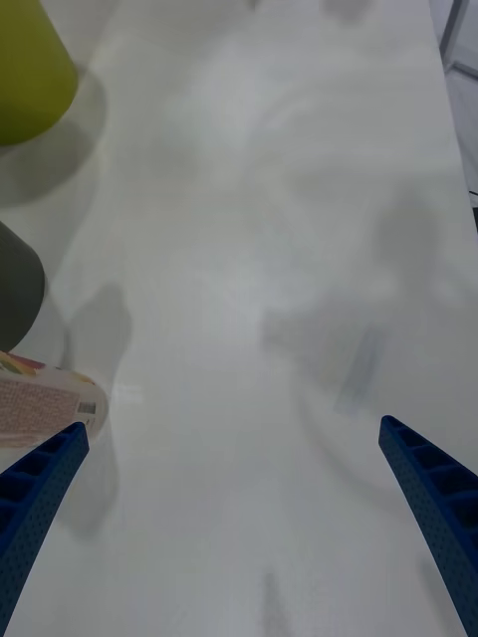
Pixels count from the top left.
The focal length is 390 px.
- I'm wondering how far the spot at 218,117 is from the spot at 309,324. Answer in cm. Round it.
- roughly 26 cm
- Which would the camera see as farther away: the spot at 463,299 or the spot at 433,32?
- the spot at 433,32
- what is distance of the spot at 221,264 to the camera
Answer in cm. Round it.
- roughly 38 cm
